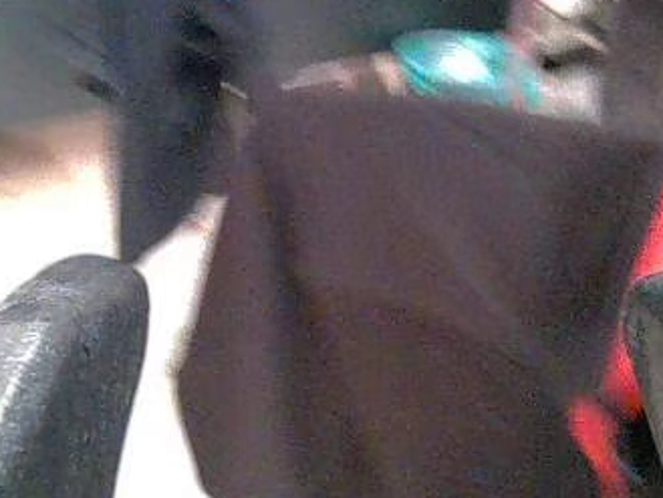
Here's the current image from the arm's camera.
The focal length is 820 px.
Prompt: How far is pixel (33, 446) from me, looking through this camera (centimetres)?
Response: 6.5 cm

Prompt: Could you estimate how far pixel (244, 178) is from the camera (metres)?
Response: 0.325 m

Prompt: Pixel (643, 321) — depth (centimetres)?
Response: 9.7 cm

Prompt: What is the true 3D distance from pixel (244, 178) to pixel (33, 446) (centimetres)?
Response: 26.4 cm

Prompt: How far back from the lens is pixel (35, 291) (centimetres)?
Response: 8.1 cm

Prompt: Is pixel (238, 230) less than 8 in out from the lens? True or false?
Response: False

